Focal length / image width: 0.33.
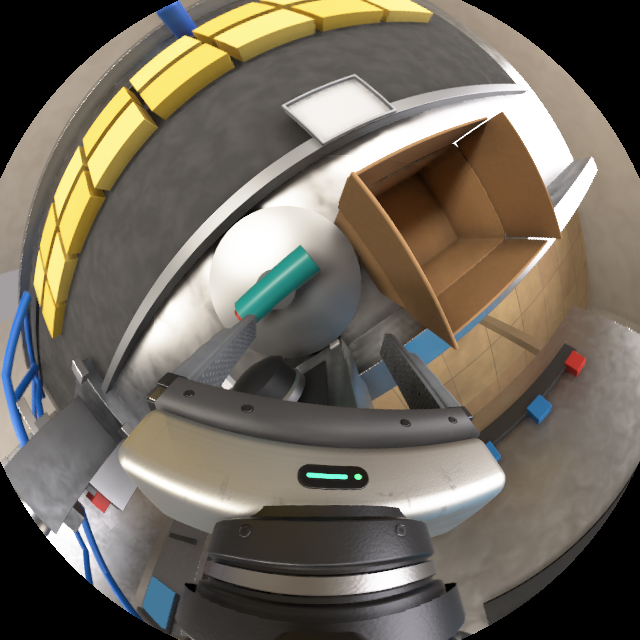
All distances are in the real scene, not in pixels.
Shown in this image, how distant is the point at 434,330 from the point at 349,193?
123 mm

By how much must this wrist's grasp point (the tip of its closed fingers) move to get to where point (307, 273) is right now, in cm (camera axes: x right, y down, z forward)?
(-1.4, -6.8, 2.7)

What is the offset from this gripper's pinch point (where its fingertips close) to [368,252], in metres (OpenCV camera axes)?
(0.051, -0.086, 0.001)

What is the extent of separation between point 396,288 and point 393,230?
96mm

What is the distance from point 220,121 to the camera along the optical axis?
22.1 centimetres

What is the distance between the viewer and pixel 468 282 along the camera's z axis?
182 mm

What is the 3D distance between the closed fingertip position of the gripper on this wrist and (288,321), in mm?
95

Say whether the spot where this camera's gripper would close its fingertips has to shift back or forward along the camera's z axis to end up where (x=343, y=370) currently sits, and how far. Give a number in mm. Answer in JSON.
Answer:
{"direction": "forward", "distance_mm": 22}

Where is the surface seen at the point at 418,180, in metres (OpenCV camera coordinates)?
(0.161, -0.228, 0.266)

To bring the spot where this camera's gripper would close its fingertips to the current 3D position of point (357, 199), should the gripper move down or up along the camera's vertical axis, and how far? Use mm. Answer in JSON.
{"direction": "up", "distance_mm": 93}

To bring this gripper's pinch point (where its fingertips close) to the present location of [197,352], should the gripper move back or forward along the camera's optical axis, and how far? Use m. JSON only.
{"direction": "back", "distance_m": 0.094}

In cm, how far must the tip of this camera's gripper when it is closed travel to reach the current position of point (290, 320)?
9.3

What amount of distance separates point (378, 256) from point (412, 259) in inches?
2.74

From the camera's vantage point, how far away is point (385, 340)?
0.200m

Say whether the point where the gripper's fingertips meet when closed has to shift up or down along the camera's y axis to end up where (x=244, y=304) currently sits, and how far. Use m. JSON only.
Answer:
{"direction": "up", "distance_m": 0.034}

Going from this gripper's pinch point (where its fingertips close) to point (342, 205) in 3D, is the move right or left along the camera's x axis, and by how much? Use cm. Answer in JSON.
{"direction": "right", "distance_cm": 1.9}

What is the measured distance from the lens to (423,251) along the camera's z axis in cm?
30.2

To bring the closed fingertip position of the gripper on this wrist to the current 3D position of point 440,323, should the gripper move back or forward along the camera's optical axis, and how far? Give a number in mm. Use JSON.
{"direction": "back", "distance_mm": 77}

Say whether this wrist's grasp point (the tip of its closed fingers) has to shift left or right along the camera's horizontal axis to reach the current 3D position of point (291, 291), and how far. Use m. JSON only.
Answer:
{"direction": "left", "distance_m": 0.034}

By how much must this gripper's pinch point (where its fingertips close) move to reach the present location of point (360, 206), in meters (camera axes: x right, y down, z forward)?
(0.027, -0.091, -0.083)
